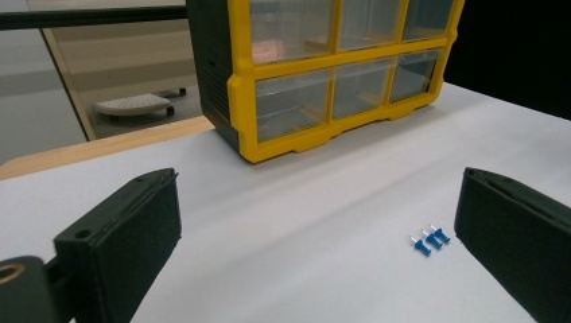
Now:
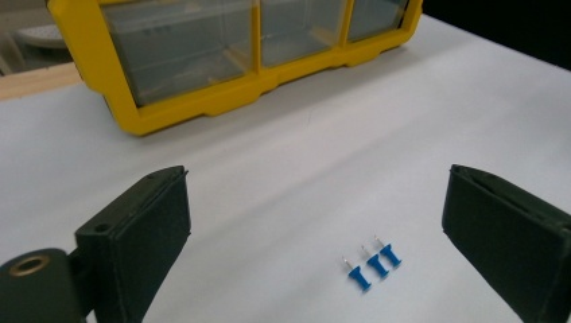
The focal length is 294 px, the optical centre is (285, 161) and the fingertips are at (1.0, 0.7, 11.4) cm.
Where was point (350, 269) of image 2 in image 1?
[414, 242]
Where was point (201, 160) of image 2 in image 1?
[296, 180]
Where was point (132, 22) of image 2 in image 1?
[266, 89]
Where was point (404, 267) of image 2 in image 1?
[453, 243]
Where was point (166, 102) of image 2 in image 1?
[271, 141]
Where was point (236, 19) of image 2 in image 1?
[311, 89]
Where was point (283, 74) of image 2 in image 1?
[346, 124]
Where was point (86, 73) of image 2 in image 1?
[238, 118]
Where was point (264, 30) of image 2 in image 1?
[336, 94]
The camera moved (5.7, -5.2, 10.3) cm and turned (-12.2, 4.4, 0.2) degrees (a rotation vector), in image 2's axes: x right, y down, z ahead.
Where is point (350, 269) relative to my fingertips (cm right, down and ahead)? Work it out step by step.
Match in image 1: (414, 242)
Lens distortion: small
Without the rotation = (414, 242) rotated by (12.2, -4.4, -0.2) degrees = (384, 176)
Parallax in y = 176 - 269 = -93 px
Pixels from centre = 176 - 161 = 15 px
Depth = (focal length * move down - pixels from centre * move ahead) / parallax = (294 * (-5.2) - 15 * 10.3) / (-93) = (-1528.8 - 154.5) / (-93) = -1683.3 / (-93) = 18.1 cm
Right of the camera = (x - centre x) * depth / focal length = (350 - 285) * 18.1 / 294 = 4.0 cm
Down from the camera = (y - centre y) * depth / focal length = (269 - 161) * 18.1 / 294 = 6.6 cm
Offset = (right, down, depth) - fingertips = (4.0, 6.6, 18.1) - (1.0, 0.7, 11.4) = (3.0, 5.9, 6.7) cm
Between the fingers? no
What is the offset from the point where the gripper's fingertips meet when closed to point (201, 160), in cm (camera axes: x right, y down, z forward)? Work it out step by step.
Match in image 1: (296, 180)
Lens distortion: small
Without the rotation = (296, 180) rotated by (12.2, -4.4, -0.2) degrees = (273, 117)
Parallax in x = 273 - 201 = 72 px
Pixels from centre = 273 - 285 = -12 px
Depth = (focal length * move right - pixels from centre * move ahead) / parallax = (294 * 5.7 - (-12) * 10.3) / 72 = (1675.8 - (-123.6)) / 72 = 1799.4 / 72 = 25.0 cm
Right of the camera = (x - centre x) * depth / focal length = (201 - 285) * 25.0 / 294 = -7.1 cm
Down from the camera = (y - centre y) * depth / focal length = (160 - 161) * 25.0 / 294 = -0.1 cm
Offset = (right, down, depth) - fingertips = (-7.1, -0.1, 25.0) - (1.0, 0.7, 11.4) = (-8.1, -0.8, 13.6) cm
Between the fingers? no
